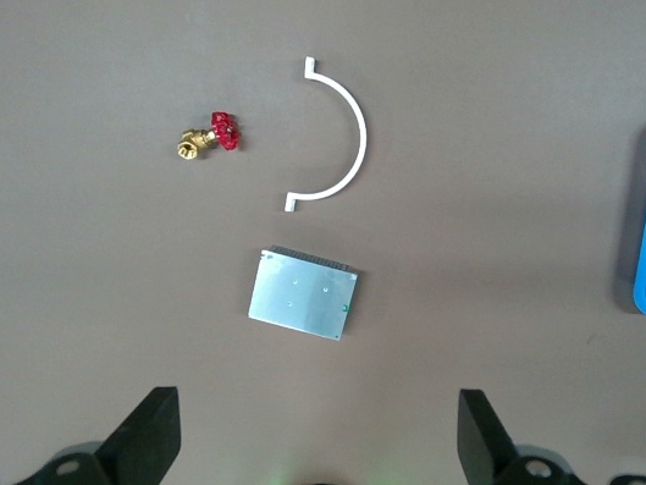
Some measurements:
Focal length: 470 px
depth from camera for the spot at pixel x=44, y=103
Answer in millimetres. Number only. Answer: 654
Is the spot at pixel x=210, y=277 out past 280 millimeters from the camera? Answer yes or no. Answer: yes
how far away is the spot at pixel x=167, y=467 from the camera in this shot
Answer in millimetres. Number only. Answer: 144
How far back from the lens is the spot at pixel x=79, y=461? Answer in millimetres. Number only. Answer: 113
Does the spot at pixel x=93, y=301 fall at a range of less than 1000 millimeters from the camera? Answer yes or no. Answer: yes
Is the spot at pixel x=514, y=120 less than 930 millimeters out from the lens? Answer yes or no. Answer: yes
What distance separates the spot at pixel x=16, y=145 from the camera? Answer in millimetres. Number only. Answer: 671
